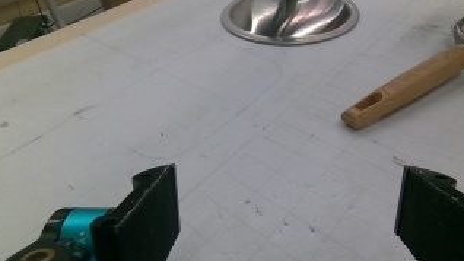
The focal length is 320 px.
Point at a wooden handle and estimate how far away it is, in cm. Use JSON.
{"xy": [423, 78], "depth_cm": 22.5}
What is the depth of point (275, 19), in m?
0.33
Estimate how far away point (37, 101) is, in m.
0.26
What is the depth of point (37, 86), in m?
0.28
